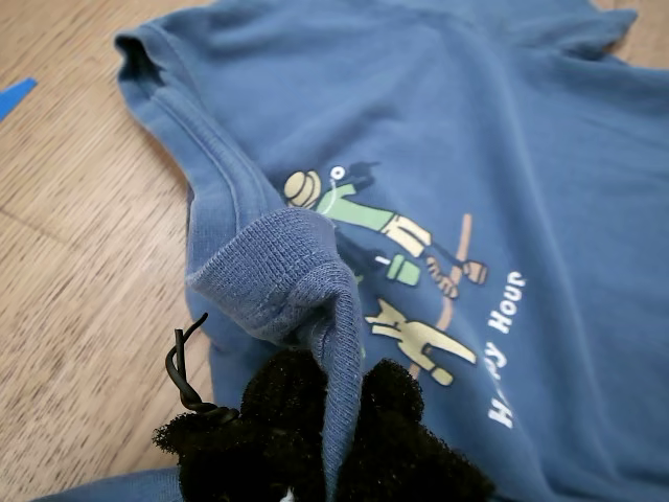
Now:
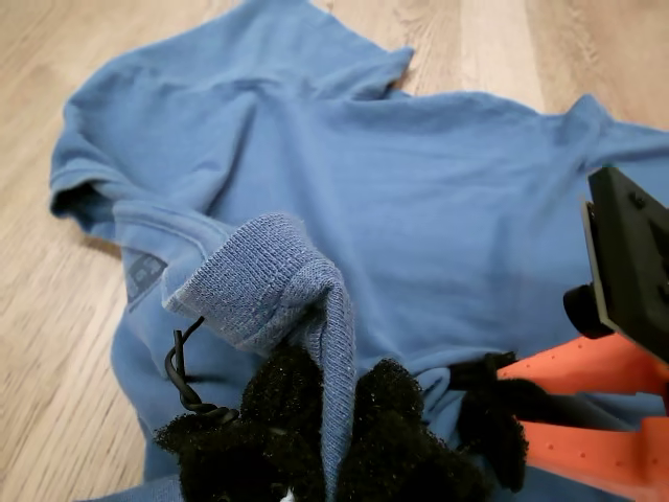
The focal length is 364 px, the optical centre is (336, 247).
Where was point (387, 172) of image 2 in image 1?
[596, 150]
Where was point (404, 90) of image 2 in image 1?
[617, 56]
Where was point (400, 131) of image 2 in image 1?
[615, 104]
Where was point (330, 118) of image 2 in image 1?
[531, 72]
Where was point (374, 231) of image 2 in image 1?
[581, 219]
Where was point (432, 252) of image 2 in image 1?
[650, 261]
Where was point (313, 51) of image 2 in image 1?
out of view
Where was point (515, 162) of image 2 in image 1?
out of view
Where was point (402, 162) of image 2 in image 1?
[615, 143]
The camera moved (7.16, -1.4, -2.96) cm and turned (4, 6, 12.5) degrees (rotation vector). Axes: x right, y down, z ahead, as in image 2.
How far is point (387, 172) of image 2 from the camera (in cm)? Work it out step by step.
Match in image 1: (596, 150)
Lens distortion: small
Without the rotation = (596, 150) rotated by (-4, -6, -12.5) degrees = (516, 136)
Shift in x = 516 - 387 = 129 px
Pixels from centre = 516 - 336 = 180 px
Depth = (focal length * move right - pixels from centre * move ahead) / shift = (364 * 7.16 - 180 * (-2.96)) / 129 = (2606.24 - (-532.8)) / 129 = 3139.04 / 129 = 24.3 cm
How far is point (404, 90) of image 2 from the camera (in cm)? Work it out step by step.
Match in image 1: (617, 56)
Lens distortion: small
Without the rotation = (617, 56) rotated by (-4, -6, -12.5) degrees = (513, 52)
Shift in x = 513 - 404 = 109 px
Pixels from centre = 513 - 336 = 177 px
Depth = (focal length * move right - pixels from centre * move ahead) / shift = (364 * 7.16 - 177 * (-2.96)) / 109 = (2606.24 - (-523.92)) / 109 = 3130.16 / 109 = 28.7 cm
